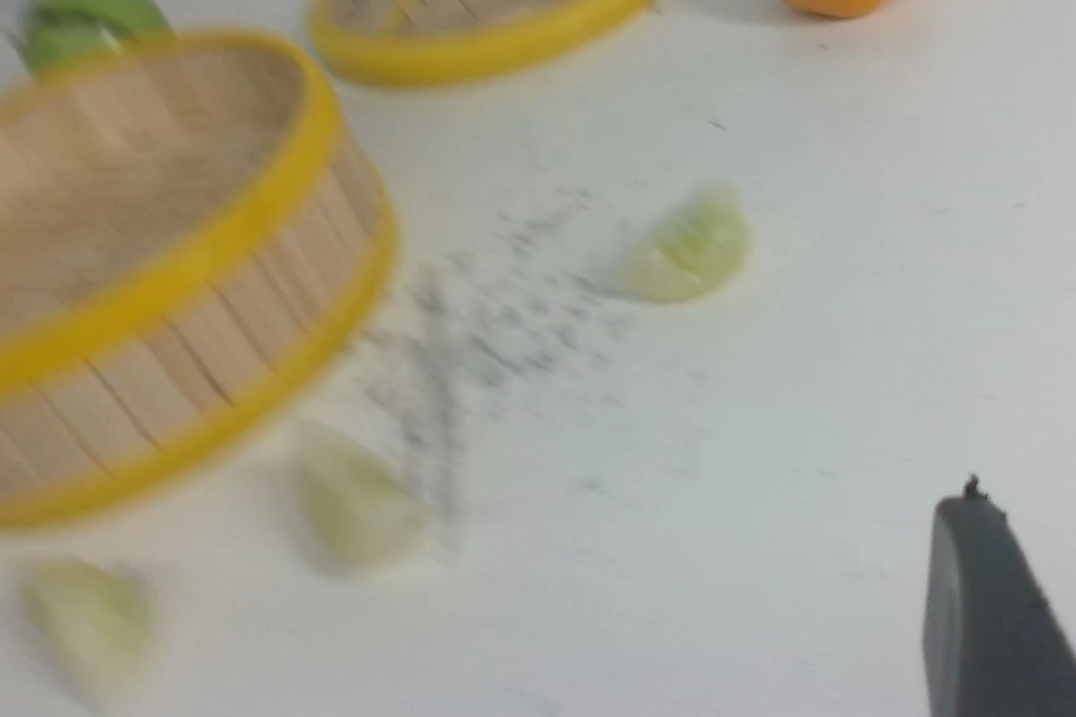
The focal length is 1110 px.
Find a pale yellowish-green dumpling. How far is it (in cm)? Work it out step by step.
Location: (685, 261)
Endpoints: (635, 296), (742, 213)
Apparent span = √((742 − 635)² + (296 − 213)²) = 135 px
True span ≈ 4.7 cm
Distance from the camera = focal length × true span ÷ apparent span = 1110 × 4.7 ÷ 135 = 38.6 cm
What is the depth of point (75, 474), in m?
0.384
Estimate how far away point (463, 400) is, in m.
0.383
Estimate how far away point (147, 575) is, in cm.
36.4
